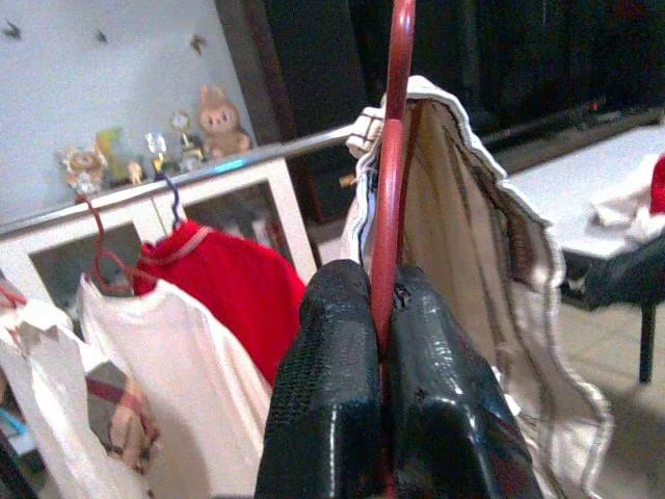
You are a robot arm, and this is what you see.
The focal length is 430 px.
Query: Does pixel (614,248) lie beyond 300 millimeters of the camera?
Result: yes
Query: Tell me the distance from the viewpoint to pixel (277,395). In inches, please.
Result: roughly 2.5 inches
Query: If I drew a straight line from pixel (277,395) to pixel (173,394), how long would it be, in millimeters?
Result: roughly 598 millimeters
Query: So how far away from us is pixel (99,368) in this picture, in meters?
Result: roughly 0.476 meters
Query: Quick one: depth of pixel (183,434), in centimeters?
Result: roughly 61.6 centimeters
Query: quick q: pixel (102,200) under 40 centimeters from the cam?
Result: no
